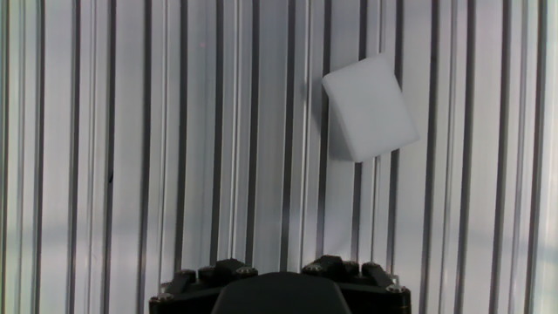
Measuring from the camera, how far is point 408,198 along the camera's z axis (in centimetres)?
44.9

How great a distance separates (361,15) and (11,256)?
1.604ft

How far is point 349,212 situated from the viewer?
1.479 feet

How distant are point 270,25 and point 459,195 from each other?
28.7cm

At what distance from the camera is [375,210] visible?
0.451 metres

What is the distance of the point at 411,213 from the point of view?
1.476ft

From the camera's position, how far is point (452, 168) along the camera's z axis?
0.448m

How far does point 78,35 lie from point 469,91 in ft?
1.463

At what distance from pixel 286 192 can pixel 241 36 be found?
0.184 m

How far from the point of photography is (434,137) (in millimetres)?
447

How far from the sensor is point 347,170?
0.449 metres

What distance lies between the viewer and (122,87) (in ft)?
1.475

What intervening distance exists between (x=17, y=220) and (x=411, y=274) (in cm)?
45.8

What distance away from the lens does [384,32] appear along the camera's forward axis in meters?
0.444

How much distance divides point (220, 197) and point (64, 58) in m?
0.236

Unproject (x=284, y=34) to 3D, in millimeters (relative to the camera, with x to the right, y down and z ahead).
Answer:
(3, -145, 446)

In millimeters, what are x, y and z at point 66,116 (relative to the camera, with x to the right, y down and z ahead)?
(-246, -53, 451)

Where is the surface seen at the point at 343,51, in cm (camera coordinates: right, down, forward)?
(7.0, -12.5, 44.6)
